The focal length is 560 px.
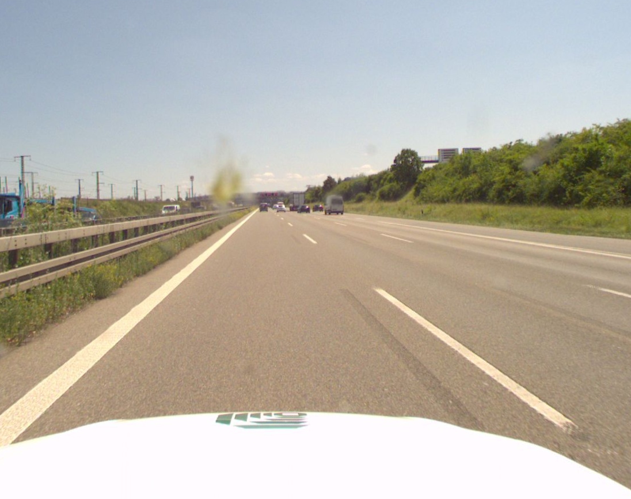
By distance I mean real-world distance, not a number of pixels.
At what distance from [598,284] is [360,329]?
5.77m

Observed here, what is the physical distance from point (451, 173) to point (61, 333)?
7047 cm

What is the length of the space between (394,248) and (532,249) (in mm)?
4151

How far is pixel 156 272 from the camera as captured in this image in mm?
12732

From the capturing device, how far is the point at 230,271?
12.9 metres

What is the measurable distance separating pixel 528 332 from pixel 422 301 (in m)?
2.15

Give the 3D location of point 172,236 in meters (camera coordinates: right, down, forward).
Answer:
(-4.98, -0.44, 18.66)

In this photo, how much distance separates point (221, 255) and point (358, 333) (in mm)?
10776

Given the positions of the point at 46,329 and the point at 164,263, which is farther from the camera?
the point at 164,263

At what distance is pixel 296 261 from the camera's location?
1512 cm

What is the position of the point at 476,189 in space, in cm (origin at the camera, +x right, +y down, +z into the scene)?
(1556, -604, 5723)

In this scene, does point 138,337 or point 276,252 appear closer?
point 138,337

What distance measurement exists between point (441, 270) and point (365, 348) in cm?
729

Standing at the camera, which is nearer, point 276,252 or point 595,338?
point 595,338

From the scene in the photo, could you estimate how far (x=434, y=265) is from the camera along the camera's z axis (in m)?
13.7

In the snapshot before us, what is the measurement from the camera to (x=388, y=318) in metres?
7.61

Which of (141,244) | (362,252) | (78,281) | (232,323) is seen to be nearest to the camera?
(232,323)

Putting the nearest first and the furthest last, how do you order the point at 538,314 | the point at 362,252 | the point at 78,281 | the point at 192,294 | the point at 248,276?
the point at 538,314
the point at 78,281
the point at 192,294
the point at 248,276
the point at 362,252

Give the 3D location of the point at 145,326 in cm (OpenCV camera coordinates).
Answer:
(-219, 96, 699)

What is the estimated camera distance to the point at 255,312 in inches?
315

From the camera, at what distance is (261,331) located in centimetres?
670

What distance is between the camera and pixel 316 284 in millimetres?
10806

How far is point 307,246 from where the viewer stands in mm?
19914
